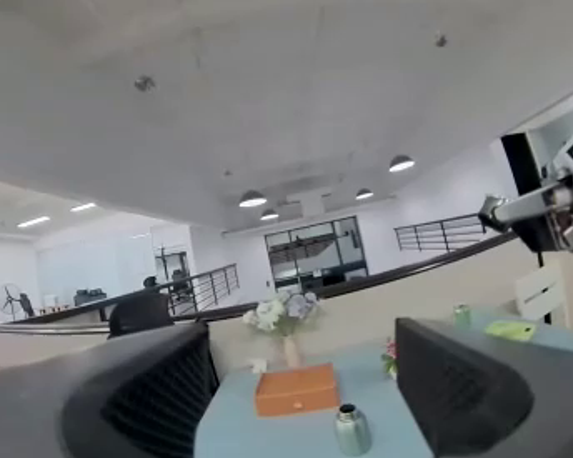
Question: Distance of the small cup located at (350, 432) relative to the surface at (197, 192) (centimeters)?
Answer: ~550.2 cm

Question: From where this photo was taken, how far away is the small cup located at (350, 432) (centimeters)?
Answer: ~45.2 cm

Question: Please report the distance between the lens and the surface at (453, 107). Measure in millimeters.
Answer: ~3602 mm

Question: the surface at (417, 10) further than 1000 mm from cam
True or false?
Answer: true

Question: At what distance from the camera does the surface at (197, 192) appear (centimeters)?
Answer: ~537.7 cm

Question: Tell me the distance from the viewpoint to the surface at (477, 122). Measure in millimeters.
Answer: ~3601 mm

